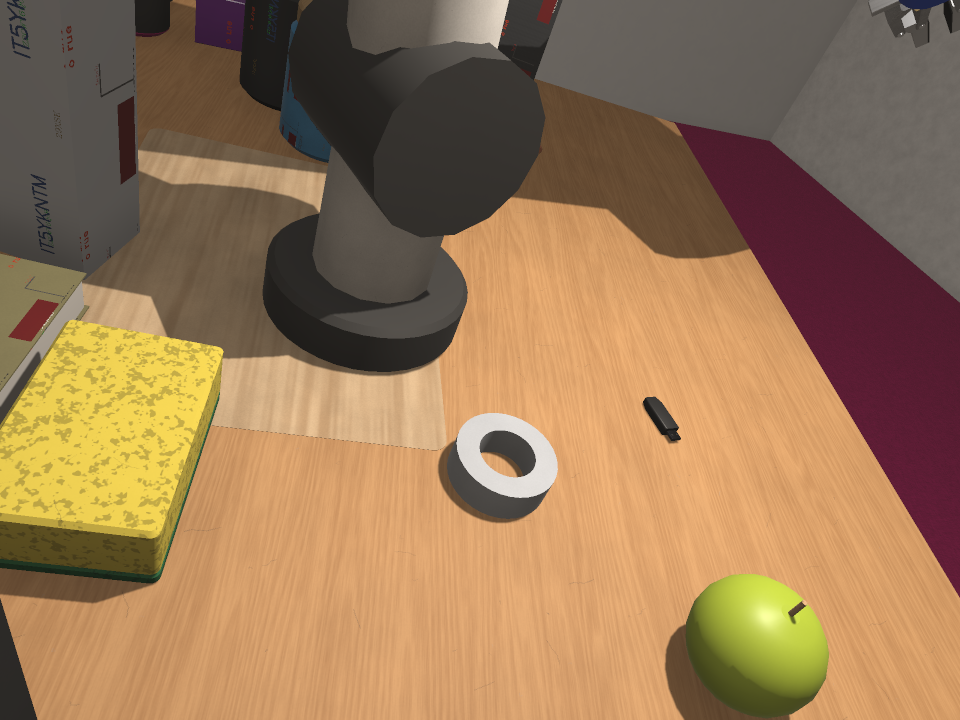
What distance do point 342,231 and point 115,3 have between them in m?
0.150

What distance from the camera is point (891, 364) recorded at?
2.551 metres

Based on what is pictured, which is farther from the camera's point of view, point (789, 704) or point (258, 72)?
point (258, 72)

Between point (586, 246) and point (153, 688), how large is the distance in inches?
18.46

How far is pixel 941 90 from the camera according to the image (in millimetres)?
3319

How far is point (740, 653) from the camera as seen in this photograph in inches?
11.23

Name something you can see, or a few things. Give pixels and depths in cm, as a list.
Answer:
- sponge (104, 452): 27.0 cm
- plug (661, 418): 44.4 cm

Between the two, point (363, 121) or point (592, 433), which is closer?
point (363, 121)

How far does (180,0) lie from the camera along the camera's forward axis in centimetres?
72.3

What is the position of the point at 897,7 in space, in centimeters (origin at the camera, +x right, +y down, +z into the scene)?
(32.9, -27.8, 53.2)

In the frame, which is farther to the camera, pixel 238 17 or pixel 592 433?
pixel 238 17

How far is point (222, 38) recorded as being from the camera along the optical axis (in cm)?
66.2

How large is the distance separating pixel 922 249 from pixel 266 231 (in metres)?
3.801

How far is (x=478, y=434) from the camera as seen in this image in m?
0.365

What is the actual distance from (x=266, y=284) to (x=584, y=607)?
0.253 m

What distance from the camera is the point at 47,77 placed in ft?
1.019

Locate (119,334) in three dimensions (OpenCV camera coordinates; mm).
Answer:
(-169, -12, 316)

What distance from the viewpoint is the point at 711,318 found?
1.887ft
